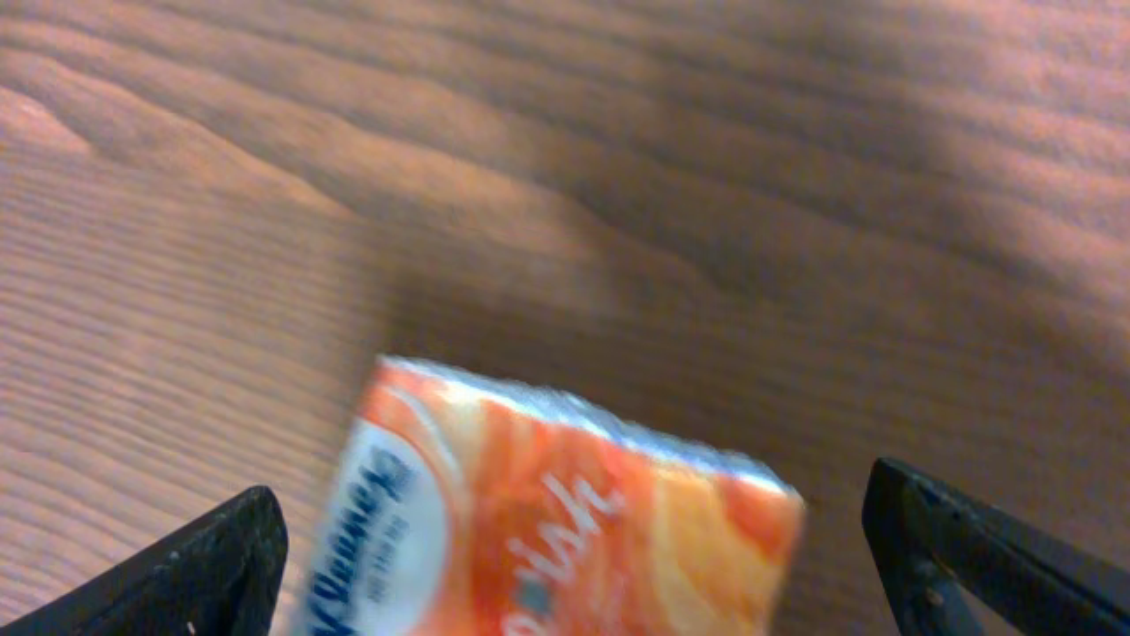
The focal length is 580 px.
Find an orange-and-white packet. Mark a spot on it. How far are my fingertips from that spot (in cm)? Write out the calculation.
Where the fingertips would meet: pixel (558, 526), depth ≈ 9.5 cm
Orange-and-white packet: pixel (532, 520), depth ≈ 8.3 cm
Ahead = object depth - fingertip depth = 8.3 - 9.5 = -1.2 cm
Right of the fingertips ≈ -0.4 cm
Down from the fingertips ≈ -0.5 cm
Distance = sqrt(ahead^2 + right^2 + down^2) = sqrt((-1.2)^2 + (-0.4)^2 + (-0.5)^2) = 1.4 cm
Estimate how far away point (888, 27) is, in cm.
12.6
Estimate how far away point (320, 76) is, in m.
0.14
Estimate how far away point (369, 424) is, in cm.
8.9
